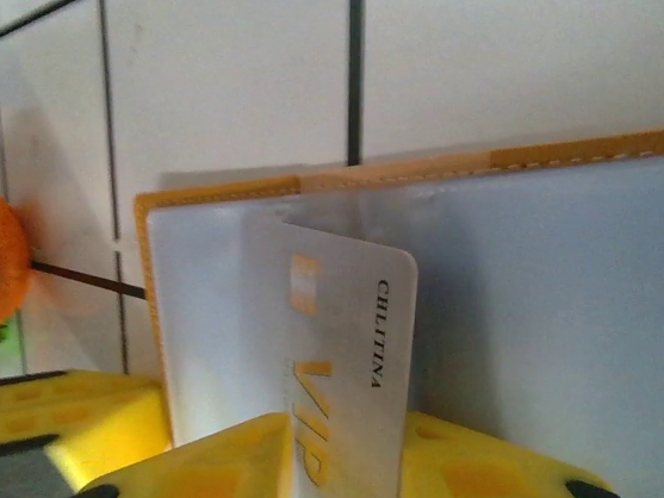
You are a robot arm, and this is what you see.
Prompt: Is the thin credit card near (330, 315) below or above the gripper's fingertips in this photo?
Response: above

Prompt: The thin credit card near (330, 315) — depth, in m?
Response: 0.083

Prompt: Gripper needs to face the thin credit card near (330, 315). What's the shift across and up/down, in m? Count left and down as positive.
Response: 0.001, -0.027

